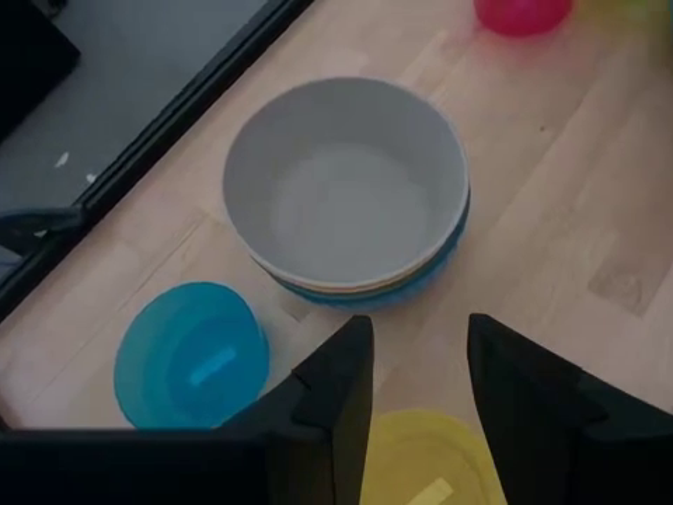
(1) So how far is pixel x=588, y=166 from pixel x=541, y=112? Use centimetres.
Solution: Roughly 7 centimetres.
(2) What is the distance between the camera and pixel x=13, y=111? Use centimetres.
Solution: Roughly 185 centimetres from the viewpoint.
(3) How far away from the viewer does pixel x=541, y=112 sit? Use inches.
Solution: Depth: 16 inches.
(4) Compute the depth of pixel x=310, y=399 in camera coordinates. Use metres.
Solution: The camera is 0.07 metres from pixel x=310, y=399.
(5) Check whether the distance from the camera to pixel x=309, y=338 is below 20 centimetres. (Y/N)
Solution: N
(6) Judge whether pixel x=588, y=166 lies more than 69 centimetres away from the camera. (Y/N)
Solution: N
